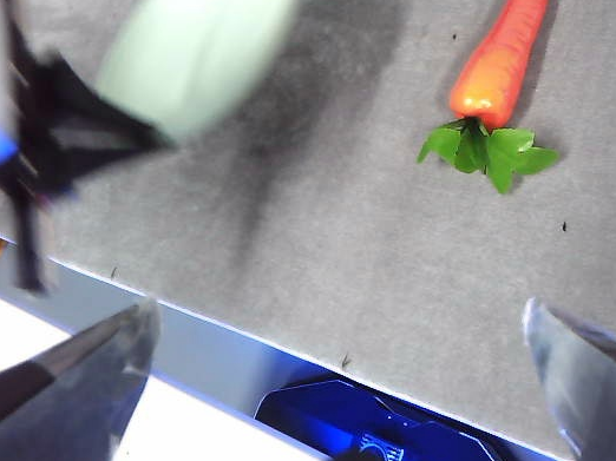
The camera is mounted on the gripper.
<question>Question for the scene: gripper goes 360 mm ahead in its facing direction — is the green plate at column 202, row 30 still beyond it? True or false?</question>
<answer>False</answer>
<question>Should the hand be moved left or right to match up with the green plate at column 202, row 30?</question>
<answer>Left, that's it.</answer>
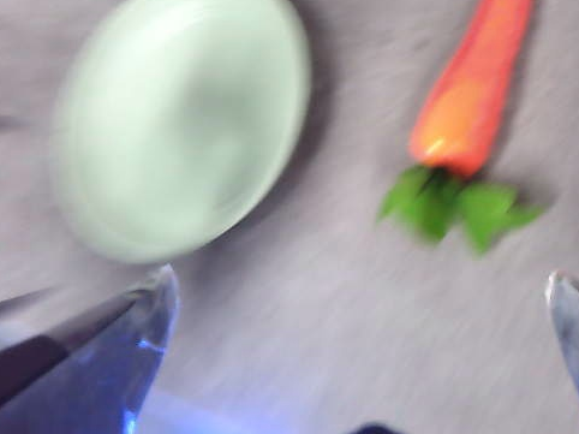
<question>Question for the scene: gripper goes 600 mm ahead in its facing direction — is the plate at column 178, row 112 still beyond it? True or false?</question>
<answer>False</answer>
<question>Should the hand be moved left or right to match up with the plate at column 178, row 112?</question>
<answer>Left, that's it.</answer>
